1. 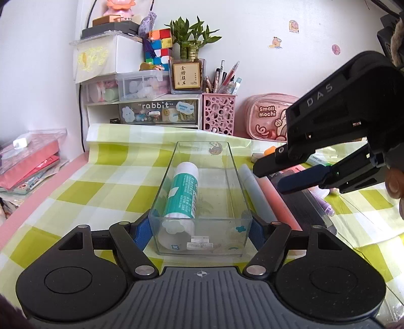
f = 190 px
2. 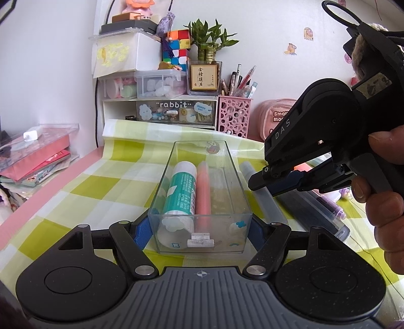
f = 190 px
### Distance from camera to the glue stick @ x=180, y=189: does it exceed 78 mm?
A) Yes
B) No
A)

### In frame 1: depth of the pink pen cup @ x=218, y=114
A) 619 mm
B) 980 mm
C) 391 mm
C)

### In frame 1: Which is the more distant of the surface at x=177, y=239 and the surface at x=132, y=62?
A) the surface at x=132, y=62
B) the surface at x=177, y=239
A)

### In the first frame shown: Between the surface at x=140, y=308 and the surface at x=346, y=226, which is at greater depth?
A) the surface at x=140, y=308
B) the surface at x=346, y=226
B)

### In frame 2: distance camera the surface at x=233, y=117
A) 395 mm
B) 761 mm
A)

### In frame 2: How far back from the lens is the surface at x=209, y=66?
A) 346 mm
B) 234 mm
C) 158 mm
A)

